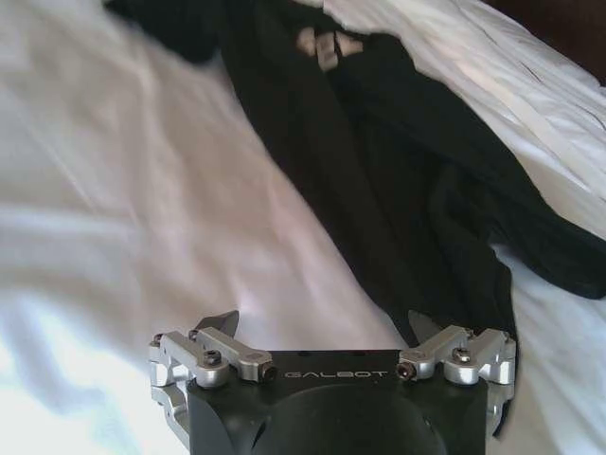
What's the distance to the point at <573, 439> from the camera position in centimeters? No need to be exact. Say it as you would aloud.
twenty-seven centimetres
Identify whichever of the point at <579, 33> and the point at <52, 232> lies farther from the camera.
the point at <579, 33>
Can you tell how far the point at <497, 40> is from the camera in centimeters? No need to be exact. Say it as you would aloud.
ninety-eight centimetres
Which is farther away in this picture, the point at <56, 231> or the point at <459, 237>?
the point at <459, 237>
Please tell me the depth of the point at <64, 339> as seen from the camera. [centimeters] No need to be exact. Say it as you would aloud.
seventeen centimetres
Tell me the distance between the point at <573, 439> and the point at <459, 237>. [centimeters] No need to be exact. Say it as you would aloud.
seventeen centimetres
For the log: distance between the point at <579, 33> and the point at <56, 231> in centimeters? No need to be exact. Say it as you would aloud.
two hundred seven centimetres
